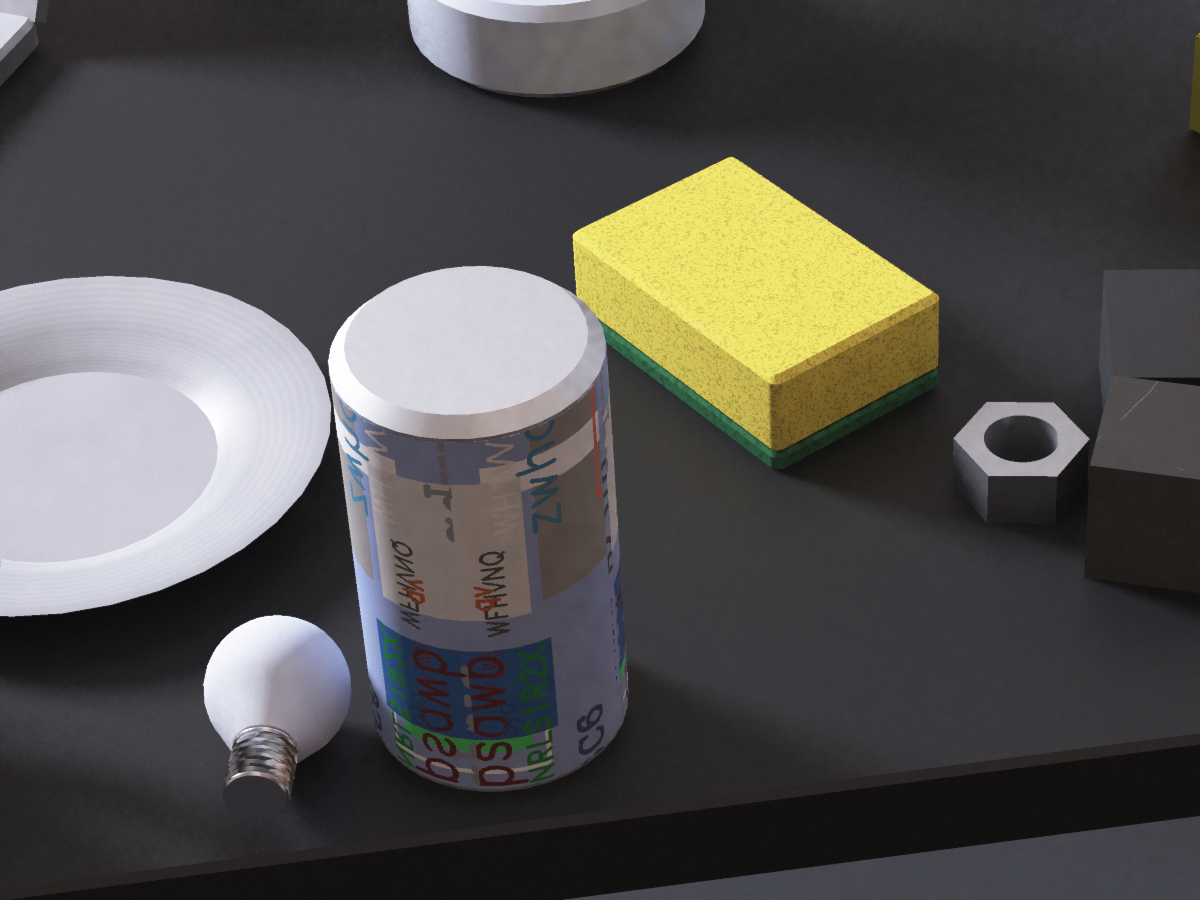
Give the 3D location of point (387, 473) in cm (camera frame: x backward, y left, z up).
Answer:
(-79.1, 5.0, -0.5)

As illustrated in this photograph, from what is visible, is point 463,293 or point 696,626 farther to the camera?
point 696,626

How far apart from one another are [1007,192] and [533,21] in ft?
0.53

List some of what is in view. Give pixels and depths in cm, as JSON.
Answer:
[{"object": "nut", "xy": [1020, 462], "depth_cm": 91.8}, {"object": "can", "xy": [483, 525], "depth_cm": 79.4}]

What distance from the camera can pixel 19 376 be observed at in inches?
39.01

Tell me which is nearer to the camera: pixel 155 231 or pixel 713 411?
pixel 713 411

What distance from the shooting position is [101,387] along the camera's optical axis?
986 millimetres

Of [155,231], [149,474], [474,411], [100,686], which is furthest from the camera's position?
[155,231]

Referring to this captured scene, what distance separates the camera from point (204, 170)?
3.538 feet

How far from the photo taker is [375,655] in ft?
2.76

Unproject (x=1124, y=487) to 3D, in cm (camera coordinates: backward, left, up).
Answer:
(-88.3, -13.7, -1.0)

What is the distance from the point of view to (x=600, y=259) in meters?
0.98

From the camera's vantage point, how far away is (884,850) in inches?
34.13

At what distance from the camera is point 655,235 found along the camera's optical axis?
981mm

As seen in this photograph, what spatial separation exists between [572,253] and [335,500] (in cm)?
13.1

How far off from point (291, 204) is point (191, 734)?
0.782 feet

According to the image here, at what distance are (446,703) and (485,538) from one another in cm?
5.6

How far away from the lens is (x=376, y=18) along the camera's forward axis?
1144 millimetres
